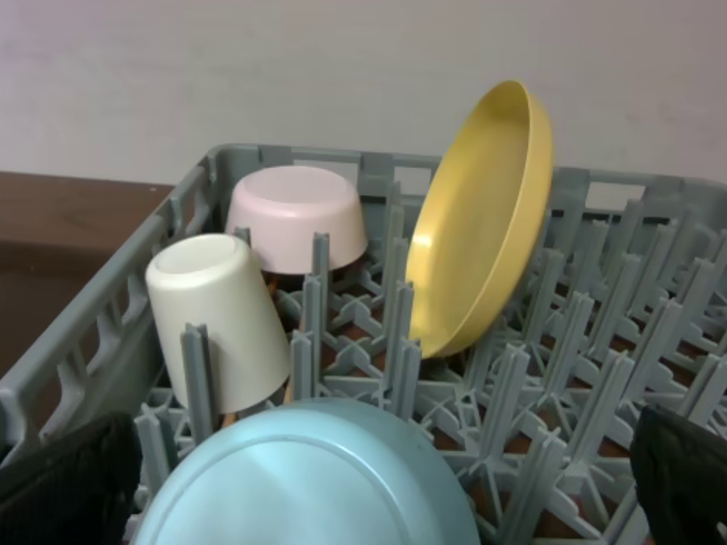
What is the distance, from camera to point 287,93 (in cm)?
56.4

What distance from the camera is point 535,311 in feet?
1.194

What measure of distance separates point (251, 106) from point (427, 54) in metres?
0.206

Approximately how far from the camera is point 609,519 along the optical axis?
0.256 m

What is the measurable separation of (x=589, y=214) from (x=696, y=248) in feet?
0.344

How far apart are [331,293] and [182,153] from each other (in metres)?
0.314

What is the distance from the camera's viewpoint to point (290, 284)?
39.8 centimetres

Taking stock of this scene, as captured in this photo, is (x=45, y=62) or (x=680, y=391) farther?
(x=45, y=62)

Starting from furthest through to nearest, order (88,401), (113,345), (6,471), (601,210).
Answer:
(601,210) → (113,345) → (88,401) → (6,471)

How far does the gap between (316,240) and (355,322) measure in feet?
0.280

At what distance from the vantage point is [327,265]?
1.119ft

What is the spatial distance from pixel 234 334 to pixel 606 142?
1.644 ft

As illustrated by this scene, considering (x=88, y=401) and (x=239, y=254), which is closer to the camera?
(x=88, y=401)

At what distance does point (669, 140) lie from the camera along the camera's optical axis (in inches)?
22.43

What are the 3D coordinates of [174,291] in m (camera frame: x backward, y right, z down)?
(-0.256, -0.095, 0.010)

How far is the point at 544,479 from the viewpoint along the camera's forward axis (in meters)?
0.212

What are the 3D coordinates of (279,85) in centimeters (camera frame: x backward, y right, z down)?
(-56.0, -9.3, -21.0)

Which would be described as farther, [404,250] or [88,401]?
[404,250]

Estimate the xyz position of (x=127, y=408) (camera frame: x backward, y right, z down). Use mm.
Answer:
(-279, -131, 76)

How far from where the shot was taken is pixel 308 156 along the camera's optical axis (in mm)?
465

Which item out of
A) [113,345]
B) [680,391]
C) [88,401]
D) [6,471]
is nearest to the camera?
[6,471]

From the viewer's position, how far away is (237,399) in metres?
0.283

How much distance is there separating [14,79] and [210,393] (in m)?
0.520
